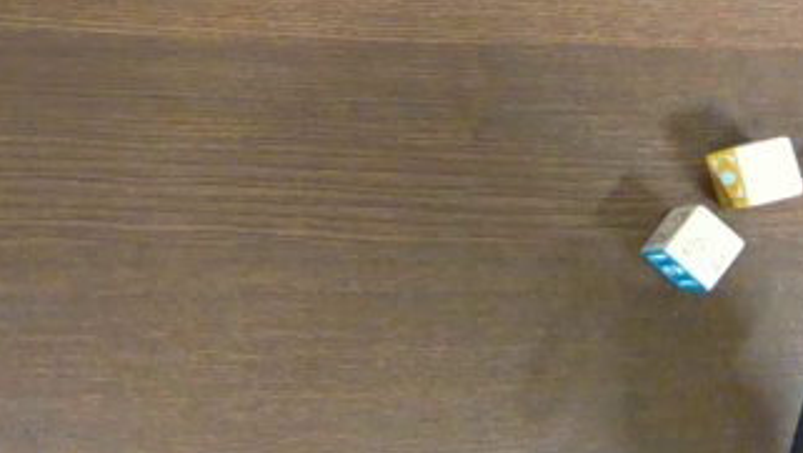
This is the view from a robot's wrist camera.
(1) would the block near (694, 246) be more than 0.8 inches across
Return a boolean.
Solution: True
